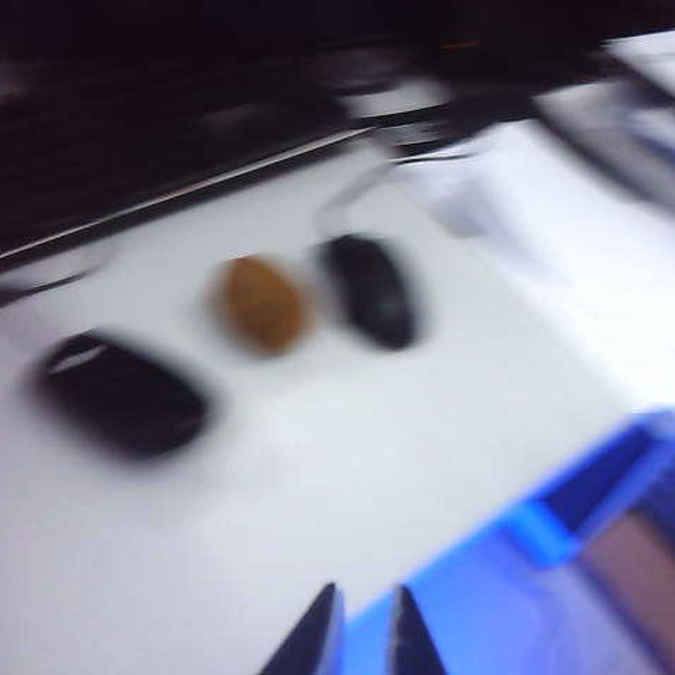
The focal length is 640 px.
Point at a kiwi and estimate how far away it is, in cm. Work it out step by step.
Pixel: (259, 303)
Endpoints: (223, 268), (296, 341)
Apparent size = sqrt((296 - 223)**2 + (341 - 268)**2) = 103 px
Physical size ~ 6.7 cm
Depth = focal length * physical size / apparent size = 640 * 6.7 / 103 = 41.6 cm
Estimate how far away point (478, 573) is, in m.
1.175
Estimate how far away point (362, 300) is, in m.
0.466
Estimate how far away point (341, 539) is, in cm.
36.4
